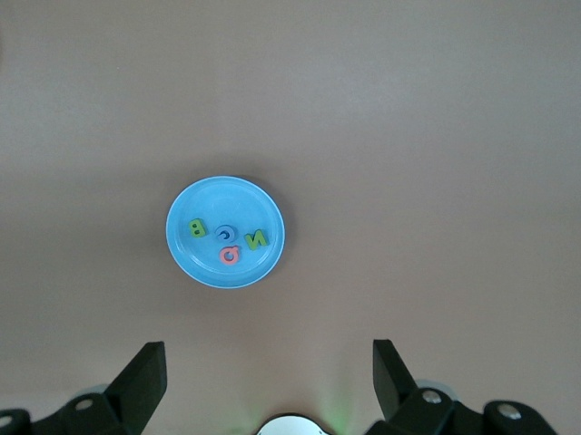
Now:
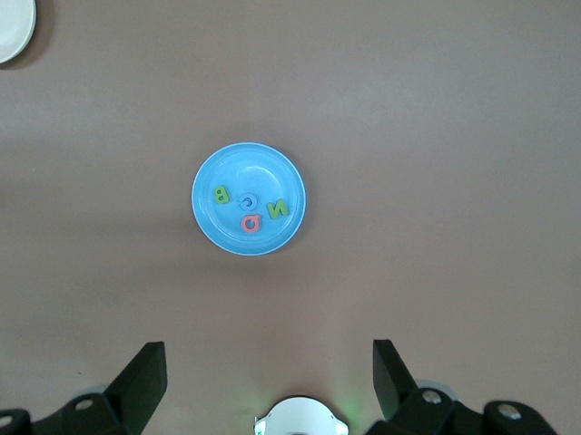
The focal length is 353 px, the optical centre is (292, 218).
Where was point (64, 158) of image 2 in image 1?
[25, 196]
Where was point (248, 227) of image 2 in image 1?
[227, 259]
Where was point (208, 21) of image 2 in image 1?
[169, 46]
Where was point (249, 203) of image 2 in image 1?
[226, 235]
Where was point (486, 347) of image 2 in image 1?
[466, 359]
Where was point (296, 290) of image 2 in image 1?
[280, 316]
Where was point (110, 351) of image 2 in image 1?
[95, 384]
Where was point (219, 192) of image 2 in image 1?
[194, 226]
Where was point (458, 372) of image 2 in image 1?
[441, 382]
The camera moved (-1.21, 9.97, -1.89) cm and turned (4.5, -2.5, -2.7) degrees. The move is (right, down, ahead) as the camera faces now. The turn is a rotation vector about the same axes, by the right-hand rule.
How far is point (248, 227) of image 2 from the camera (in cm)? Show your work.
In image 1: (227, 259)
Lens distortion: small
Corrected for the turn = (227, 259) rotated by (-4.5, 2.5, 2.7) degrees = (240, 284)
Shift in y = 284 - 227 = 57 px
Pixels from centre = 284 - 218 = 66 px
Depth = (focal length * move down - pixels from centre * move ahead) / shift = (353 * 9.97 - 66 * (-1.89)) / 57 = (3519.41 - (-124.74)) / 57 = 3644.15 / 57 = 63.9 cm
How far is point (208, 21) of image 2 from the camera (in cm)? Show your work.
In image 1: (169, 46)
Lens distortion: small
Corrected for the turn = (169, 46) rotated by (-4.5, 2.5, 2.7) degrees = (197, 76)
Shift in y = 76 - 21 = 55 px
Pixels from centre = 76 - 218 = -142 px
Depth = (focal length * move down - pixels from centre * move ahead) / shift = (353 * 9.97 - (-142) * (-1.89)) / 55 = (3519.41 - 268.38) / 55 = 3251.03 / 55 = 59.1 cm
